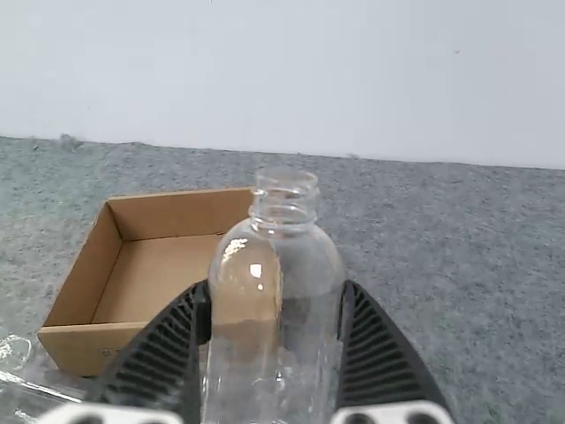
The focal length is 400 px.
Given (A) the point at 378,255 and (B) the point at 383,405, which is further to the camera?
(A) the point at 378,255

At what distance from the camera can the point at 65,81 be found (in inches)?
23.01

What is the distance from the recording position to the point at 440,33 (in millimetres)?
453

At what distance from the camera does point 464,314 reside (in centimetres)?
36.7

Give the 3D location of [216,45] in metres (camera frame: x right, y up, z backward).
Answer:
(-0.094, 0.213, -0.509)

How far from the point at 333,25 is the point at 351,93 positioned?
8.7cm

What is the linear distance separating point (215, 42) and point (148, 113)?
0.526ft

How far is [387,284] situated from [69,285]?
27.8 cm

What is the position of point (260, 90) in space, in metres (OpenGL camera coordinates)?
(-0.040, 0.165, -0.538)

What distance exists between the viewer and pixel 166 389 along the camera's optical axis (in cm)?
8.5

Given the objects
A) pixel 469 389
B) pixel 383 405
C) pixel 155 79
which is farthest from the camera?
pixel 155 79

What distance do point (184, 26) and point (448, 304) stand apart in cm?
44.2

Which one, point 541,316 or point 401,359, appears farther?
point 541,316

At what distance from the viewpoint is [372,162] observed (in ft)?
1.81

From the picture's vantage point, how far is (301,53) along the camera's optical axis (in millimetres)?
497

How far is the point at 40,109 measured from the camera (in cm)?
62.5

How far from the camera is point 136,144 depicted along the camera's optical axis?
624mm
